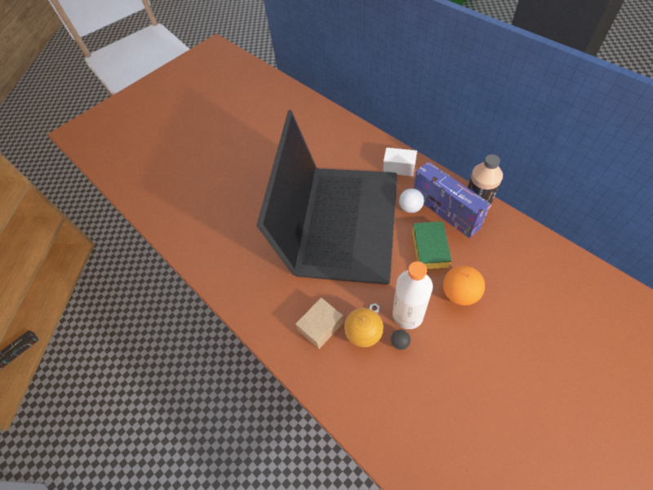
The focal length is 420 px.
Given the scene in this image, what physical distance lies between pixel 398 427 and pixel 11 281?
169.6cm

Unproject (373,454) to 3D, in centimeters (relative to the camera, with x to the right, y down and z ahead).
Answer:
(8.3, 37.1, 73.8)

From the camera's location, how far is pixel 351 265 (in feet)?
3.042

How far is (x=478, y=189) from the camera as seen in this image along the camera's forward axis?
36.42 inches

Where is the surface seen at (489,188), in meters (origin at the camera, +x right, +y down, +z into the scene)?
(0.357, -0.124, 0.912)

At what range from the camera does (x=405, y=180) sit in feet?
3.474

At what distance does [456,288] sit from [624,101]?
54.8 cm

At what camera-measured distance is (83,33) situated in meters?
2.034

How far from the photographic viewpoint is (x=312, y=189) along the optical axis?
41.37 inches

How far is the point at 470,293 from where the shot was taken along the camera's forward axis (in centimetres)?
81.5

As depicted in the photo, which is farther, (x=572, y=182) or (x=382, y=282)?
(x=572, y=182)

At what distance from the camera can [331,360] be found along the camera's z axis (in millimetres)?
832

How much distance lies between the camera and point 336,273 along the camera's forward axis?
922mm

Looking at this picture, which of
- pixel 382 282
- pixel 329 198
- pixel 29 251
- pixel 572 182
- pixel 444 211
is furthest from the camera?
pixel 29 251

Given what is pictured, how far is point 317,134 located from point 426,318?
60.4cm

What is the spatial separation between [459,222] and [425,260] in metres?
0.130

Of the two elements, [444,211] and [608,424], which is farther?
[444,211]
